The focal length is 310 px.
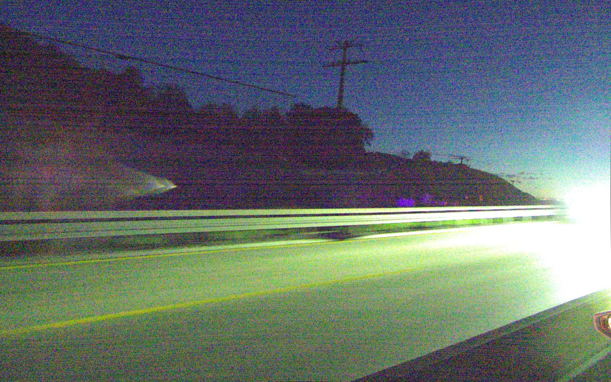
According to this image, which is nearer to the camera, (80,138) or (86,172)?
(86,172)

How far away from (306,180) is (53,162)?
160 ft

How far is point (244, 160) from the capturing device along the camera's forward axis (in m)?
79.5

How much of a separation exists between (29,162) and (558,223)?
6176 cm

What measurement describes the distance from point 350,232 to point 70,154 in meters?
64.6

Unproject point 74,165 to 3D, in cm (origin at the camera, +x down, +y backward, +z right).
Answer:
(-422, -4933, -3673)

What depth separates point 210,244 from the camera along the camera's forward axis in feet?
26.3

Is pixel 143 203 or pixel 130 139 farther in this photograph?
pixel 130 139

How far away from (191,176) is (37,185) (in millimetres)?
23772

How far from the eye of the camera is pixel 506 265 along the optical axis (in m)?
6.60

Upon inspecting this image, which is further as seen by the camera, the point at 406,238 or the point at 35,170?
the point at 35,170

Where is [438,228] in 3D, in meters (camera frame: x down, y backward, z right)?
(1.38, -12.77, 5.35)

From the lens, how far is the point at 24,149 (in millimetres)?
52831

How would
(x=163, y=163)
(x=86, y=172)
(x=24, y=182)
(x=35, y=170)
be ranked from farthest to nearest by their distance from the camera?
1. (x=163, y=163)
2. (x=86, y=172)
3. (x=35, y=170)
4. (x=24, y=182)

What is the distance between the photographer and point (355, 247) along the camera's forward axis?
28.1 ft

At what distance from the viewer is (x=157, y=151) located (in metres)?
69.4

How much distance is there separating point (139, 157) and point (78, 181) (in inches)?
837

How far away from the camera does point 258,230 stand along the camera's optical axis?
9835mm

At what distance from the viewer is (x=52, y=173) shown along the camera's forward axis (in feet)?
152

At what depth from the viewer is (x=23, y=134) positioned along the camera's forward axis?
56.6 meters

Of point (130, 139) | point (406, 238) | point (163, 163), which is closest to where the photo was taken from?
point (406, 238)

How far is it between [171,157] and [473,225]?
67.9 m

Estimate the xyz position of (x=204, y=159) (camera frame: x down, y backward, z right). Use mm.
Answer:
(-7706, -74237, -24390)
